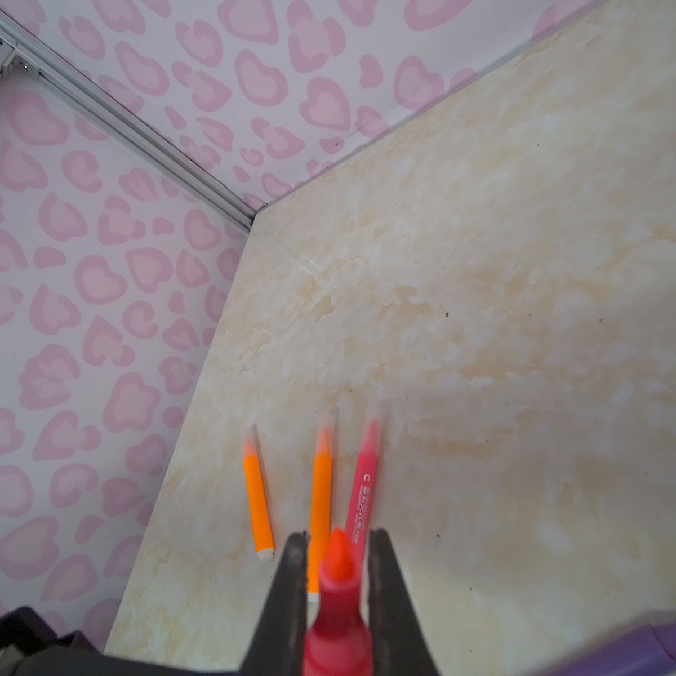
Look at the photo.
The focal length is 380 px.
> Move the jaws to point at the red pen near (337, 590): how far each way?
Right 2 millimetres, then down 0 millimetres.
